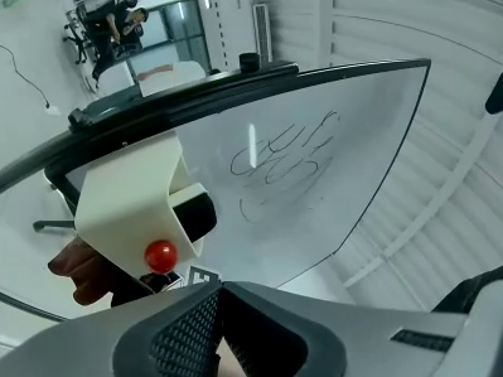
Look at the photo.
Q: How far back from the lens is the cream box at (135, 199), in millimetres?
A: The depth is 144 millimetres.
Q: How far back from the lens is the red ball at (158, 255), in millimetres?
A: The depth is 160 millimetres.
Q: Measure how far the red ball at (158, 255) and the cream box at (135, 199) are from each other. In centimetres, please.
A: That's roughly 5.5 centimetres.
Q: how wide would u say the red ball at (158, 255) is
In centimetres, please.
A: Best guess: 2.9 centimetres.
